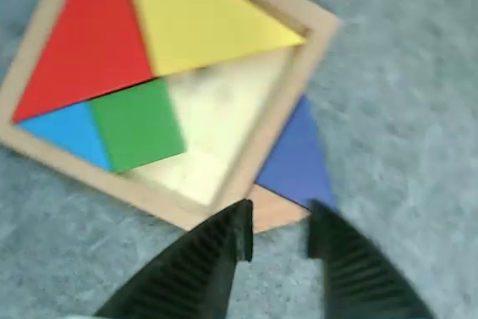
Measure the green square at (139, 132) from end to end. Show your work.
Real size ≈ 3.5 cm
Edges: (126, 89), (149, 162)
Size in pixels = √((149 − 126)² + (162 − 89)²) = 77 px
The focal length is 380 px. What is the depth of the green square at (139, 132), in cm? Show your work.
Distance = focal length × real size / size in pixels = 380 × 3.5 / 77 = 17.3 cm
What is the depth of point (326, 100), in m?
0.186
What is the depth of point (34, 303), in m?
0.192
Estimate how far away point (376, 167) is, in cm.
19.1
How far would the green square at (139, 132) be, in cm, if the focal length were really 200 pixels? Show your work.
Distance = focal length × real size / size in pixels = 200 × 3.5 / 77 = 9.1 cm
